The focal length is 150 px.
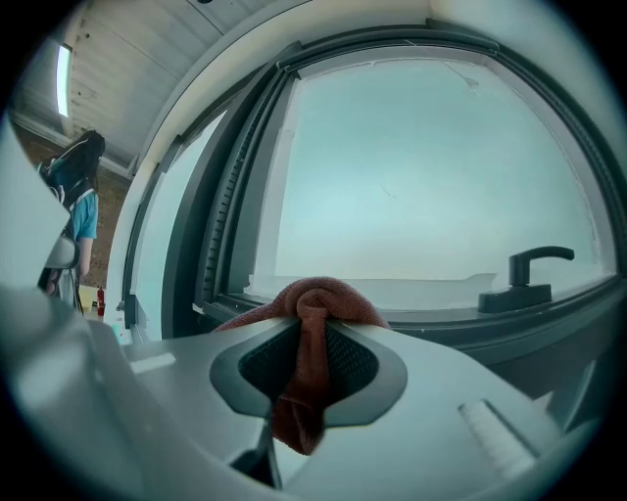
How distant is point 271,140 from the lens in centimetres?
29.3

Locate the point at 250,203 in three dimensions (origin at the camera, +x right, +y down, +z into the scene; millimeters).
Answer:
(-113, -78, 248)

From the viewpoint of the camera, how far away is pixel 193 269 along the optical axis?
19.0 centimetres

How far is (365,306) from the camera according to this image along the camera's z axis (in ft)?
0.300

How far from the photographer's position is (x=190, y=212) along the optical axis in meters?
0.191

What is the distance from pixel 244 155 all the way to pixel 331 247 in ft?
0.773

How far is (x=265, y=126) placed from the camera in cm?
27.4

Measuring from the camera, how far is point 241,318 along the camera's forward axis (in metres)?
0.105

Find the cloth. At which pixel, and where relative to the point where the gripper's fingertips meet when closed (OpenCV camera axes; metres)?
(313,322), offset (0.007, -0.001, -0.012)

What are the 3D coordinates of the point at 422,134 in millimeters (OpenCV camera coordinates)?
(188, -193, 183)

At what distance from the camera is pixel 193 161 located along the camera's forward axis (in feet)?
1.910

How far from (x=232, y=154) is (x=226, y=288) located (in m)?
0.242

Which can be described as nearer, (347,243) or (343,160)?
(347,243)

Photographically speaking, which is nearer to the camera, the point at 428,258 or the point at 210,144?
the point at 428,258

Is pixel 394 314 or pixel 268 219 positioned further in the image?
pixel 268 219

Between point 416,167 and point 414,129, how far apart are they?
0.094 meters

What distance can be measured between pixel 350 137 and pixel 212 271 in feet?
1.081

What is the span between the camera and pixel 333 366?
85 mm
